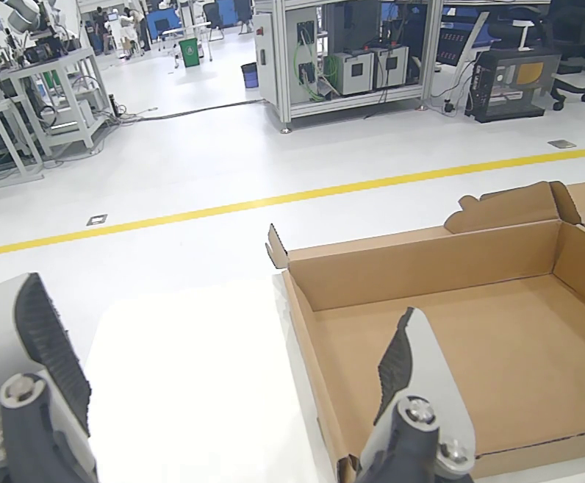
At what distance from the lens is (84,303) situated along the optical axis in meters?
1.457

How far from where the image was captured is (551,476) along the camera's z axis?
0.262 m

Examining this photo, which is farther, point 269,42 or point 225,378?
point 269,42

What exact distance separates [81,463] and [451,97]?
143.43 inches

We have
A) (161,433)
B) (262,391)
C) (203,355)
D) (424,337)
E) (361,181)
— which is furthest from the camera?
(361,181)

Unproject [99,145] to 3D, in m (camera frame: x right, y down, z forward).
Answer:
(-1.904, -0.987, 3.348)

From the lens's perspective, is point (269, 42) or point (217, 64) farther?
point (217, 64)

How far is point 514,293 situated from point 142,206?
2.177m

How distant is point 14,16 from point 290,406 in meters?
3.937

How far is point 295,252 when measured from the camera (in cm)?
42.3

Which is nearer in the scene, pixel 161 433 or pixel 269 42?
pixel 161 433

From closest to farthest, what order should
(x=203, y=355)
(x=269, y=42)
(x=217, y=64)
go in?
(x=203, y=355)
(x=269, y=42)
(x=217, y=64)

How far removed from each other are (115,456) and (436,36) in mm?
3499

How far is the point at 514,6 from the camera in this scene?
9.430 ft

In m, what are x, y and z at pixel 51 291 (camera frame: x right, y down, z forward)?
(-1.182, 0.230, 1.529)

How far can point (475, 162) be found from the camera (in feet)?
7.770

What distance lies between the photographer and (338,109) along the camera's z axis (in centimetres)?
333.2

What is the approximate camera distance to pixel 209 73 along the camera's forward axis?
5156 mm

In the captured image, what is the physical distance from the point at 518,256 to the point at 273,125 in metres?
2.986

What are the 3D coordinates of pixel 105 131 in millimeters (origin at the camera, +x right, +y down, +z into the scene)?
(-1996, -1208, 3646)

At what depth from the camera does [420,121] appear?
2966mm

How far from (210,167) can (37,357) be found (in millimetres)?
2667

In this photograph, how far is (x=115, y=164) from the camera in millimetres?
2890
